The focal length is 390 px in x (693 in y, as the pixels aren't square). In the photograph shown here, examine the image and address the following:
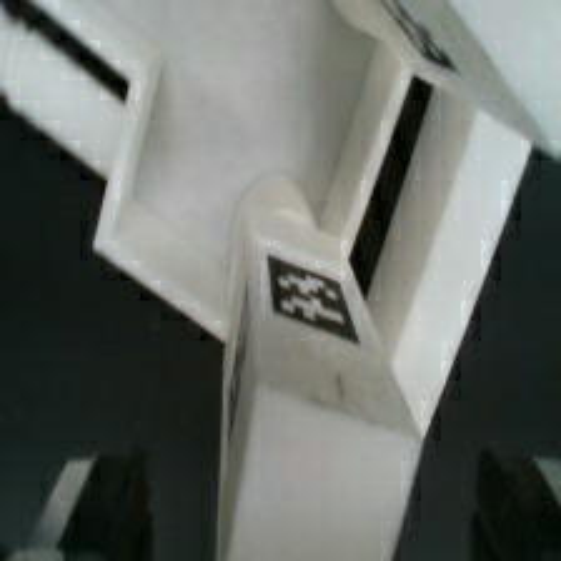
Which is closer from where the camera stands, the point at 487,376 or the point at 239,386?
the point at 239,386

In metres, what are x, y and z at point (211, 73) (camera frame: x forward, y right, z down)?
(0.139, -0.026, -0.040)

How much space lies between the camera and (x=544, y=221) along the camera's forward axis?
167 mm

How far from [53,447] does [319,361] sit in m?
0.14

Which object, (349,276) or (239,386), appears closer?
(239,386)

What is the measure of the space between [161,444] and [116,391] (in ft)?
0.07

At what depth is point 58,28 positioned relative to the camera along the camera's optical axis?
0.13m

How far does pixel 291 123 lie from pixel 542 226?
0.11 meters

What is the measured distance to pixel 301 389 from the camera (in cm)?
6.9

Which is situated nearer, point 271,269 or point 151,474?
point 271,269

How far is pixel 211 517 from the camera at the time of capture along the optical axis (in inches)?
7.10

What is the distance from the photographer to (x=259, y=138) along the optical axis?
0.478 feet

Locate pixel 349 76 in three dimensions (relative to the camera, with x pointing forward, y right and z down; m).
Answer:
(0.144, 0.024, -0.041)

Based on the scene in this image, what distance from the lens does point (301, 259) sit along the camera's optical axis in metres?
0.11

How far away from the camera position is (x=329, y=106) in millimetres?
146

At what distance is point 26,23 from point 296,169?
3.70 inches

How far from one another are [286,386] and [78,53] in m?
0.11

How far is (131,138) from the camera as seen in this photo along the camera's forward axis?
117 millimetres

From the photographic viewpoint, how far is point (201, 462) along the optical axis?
173mm

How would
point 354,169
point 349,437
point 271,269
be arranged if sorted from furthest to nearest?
1. point 354,169
2. point 271,269
3. point 349,437

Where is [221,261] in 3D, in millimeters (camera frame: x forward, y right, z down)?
(154, -25, -3)

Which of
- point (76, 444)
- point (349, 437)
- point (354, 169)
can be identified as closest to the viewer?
point (349, 437)

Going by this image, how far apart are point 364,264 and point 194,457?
0.285 feet
